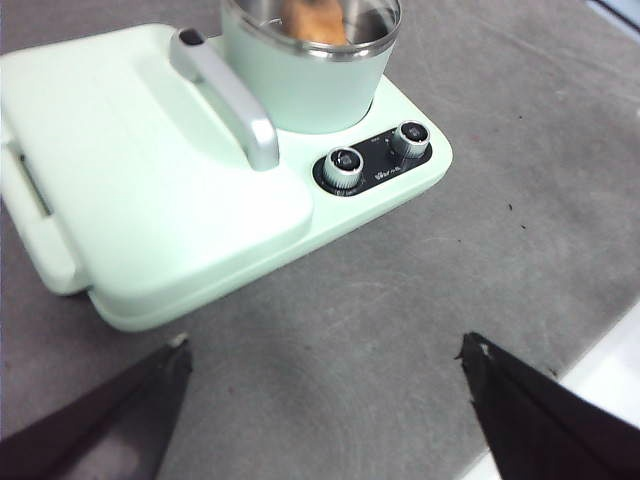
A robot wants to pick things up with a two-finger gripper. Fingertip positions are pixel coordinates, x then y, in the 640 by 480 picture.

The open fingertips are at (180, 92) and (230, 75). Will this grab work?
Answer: Yes

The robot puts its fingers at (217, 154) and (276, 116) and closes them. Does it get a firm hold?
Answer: Yes

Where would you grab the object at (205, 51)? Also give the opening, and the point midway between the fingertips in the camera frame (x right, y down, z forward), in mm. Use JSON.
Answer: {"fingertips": [[172, 106], [275, 106]], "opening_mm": 80, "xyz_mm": [-81, -107, 362]}

